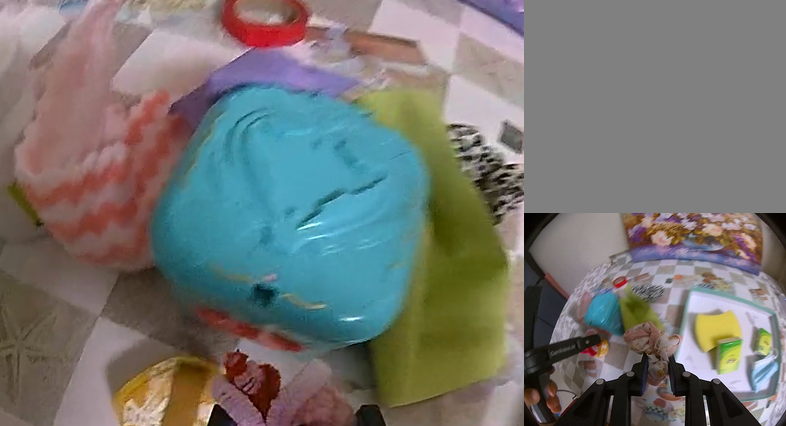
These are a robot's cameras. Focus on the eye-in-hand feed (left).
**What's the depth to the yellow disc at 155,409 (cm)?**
16.5 cm.

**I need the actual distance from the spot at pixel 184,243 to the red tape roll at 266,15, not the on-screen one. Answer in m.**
0.226 m.

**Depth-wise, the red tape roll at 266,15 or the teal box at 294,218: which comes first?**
The teal box.

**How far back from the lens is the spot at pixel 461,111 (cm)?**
28.2 cm.

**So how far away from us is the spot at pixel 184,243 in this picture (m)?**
0.127 m.

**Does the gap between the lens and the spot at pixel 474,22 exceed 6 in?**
Yes.

